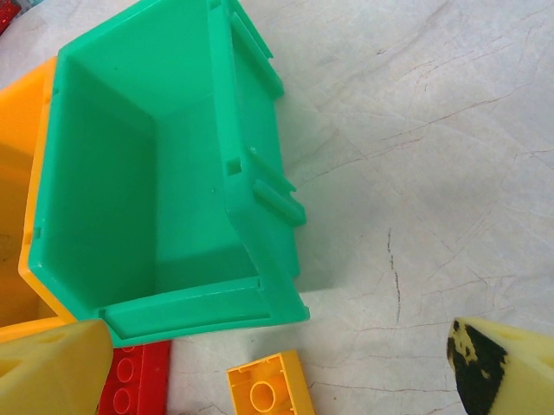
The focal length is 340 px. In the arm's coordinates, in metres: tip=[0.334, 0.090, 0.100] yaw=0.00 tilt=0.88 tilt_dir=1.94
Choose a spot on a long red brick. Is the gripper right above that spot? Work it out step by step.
Long red brick: pixel (134, 376)
Where the gripper would land: (350, 333)
Error right in the image ≈ -0.120 m
Error up in the image ≈ -0.022 m
Image right, in the arm's axes = (cos(yaw), sin(yaw)) = (cos(0.00), sin(0.00)) = (1.000, 0.000)
Image up, in the arm's axes = (-sin(yaw), cos(yaw)) = (0.000, 1.000)
Move = error right × image right + error up × image up = -0.120 × (1.000, 0.000) + (-0.022) × (0.000, 1.000) = (-0.120, -0.022) m
Goal = tip + move = (0.334, 0.090) + (-0.120, -0.022) = (0.214, 0.068) m
Distance to move = √((-0.120)² + (-0.022)²) = 0.122 m
Lined up (within 0.02 m)? 0.122 ≥ 0.02, so no
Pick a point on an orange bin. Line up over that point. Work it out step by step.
Orange bin: pixel (13, 174)
Where the gripper would land: (350, 333)
Error right in the image ≈ -0.260 m
Error up in the image ≈ 0.126 m
Image right, in the arm's axes = (cos(yaw), sin(yaw)) = (cos(0.00), sin(0.00)) = (1.000, 0.000)
Image up, in the arm's axes = (-sin(yaw), cos(yaw)) = (0.000, 1.000)
Move = error right × image right + error up × image up = -0.260 × (1.000, 0.000) + 0.126 × (0.000, 1.000) = (-0.260, 0.126) m
Goal = tip + move = (0.334, 0.090) + (-0.260, 0.126) = (0.074, 0.216) m
Distance to move = √((-0.260)² + 0.126²) = 0.289 m
Lined up to begin with (within 0.02 m)? 0.289 ≥ 0.02, so no
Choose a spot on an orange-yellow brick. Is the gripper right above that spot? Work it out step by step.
Orange-yellow brick: pixel (264, 389)
Where the gripper would land: (350, 333)
Error right in the image ≈ -0.039 m
Error up in the image ≈ -0.024 m
Image right, in the arm's axes = (cos(yaw), sin(yaw)) = (cos(0.00), sin(0.00)) = (1.000, 0.000)
Image up, in the arm's axes = (-sin(yaw), cos(yaw)) = (0.000, 1.000)
Move = error right × image right + error up × image up = -0.039 × (1.000, 0.000) + (-0.024) × (0.000, 1.000) = (-0.039, -0.024) m
Goal = tip + move = (0.334, 0.090) + (-0.039, -0.024) = (0.295, 0.066) m
Distance to move = √((-0.039)² + (-0.024)²) = 0.046 m
Lined up (within 0.02 m)? 0.046 ≥ 0.02, so no
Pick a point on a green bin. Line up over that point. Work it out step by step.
Green bin: pixel (164, 174)
Where the gripper would land: (350, 333)
Error right in the image ≈ -0.125 m
Error up in the image ≈ 0.112 m
Image right, in the arm's axes = (cos(yaw), sin(yaw)) = (cos(0.00), sin(0.00)) = (1.000, 0.000)
Image up, in the arm's axes = (-sin(yaw), cos(yaw)) = (0.000, 1.000)
Move = error right × image right + error up × image up = -0.125 × (1.000, 0.000) + 0.112 × (0.000, 1.000) = (-0.125, 0.112) m
Goal = tip + move = (0.334, 0.090) + (-0.125, 0.112) = (0.209, 0.202) m
Distance to move = √((-0.125)² + 0.112²) = 0.168 m
Lined up to begin with (within 0.02 m)? 0.168 ≥ 0.02, so no
